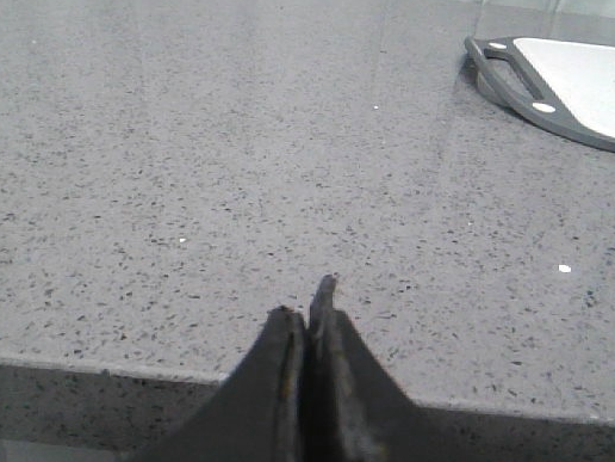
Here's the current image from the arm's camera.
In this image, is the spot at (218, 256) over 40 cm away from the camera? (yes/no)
no
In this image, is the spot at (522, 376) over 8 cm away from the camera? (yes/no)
yes
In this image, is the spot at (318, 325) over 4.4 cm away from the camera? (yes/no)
yes
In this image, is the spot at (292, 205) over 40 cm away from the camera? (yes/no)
no
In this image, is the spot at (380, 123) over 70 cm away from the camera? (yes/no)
no
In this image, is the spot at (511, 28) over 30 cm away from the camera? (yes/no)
yes
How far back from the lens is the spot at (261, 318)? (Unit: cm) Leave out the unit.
20.3
